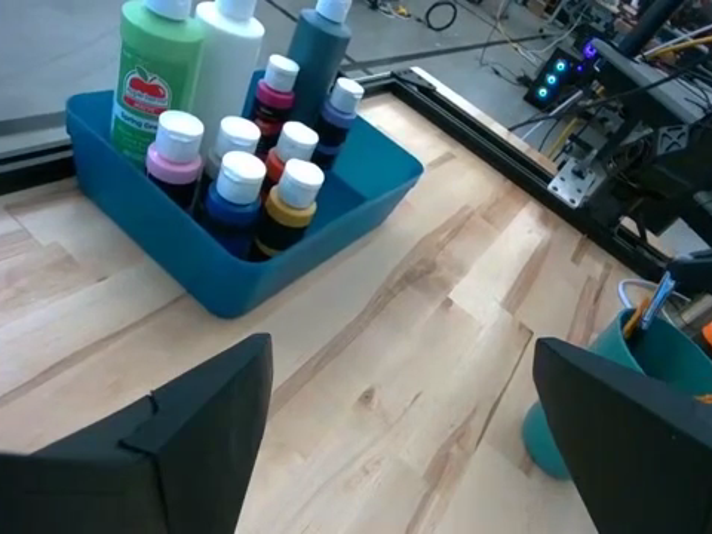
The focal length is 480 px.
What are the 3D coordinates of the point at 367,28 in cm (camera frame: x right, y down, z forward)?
(8.6, -185.2, 373.8)

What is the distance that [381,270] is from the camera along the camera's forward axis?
1.444 feet

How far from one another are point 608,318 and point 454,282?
21.6cm

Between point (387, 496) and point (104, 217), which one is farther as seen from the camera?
point (104, 217)

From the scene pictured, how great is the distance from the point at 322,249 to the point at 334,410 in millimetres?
123

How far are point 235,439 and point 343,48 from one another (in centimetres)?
41.6

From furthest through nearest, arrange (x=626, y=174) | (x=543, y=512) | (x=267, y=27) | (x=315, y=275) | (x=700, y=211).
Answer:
(x=267, y=27) > (x=700, y=211) > (x=626, y=174) > (x=315, y=275) > (x=543, y=512)

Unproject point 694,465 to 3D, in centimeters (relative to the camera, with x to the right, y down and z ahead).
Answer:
(4.4, 2.6, 6.1)

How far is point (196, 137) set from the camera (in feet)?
0.98

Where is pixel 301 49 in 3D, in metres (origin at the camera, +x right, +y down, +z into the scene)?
(-0.048, -0.192, 0.426)

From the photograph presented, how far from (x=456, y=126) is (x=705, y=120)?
31.3 cm

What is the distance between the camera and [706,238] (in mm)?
876

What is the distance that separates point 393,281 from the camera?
43.7 cm

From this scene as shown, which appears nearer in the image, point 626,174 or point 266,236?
point 266,236

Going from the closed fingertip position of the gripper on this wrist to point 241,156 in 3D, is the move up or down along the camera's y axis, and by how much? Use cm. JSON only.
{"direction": "up", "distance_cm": 8.8}

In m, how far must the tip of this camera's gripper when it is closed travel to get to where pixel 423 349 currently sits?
0.29

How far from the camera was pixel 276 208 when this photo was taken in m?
0.32

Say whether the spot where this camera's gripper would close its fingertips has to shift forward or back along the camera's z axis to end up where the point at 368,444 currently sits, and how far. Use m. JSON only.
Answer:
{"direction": "forward", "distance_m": 0.203}

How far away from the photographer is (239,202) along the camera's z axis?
0.30 m

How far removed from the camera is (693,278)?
0.29 metres

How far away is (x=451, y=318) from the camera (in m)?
0.43

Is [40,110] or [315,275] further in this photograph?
[40,110]

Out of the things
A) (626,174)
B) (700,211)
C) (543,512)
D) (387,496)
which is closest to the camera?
(387,496)

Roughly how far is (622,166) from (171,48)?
1.932 ft

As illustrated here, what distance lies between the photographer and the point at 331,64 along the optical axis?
0.44 metres

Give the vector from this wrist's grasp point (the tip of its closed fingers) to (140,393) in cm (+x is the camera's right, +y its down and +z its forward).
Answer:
(-13.5, 5.3, 16.6)

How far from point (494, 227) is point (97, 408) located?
0.47 meters
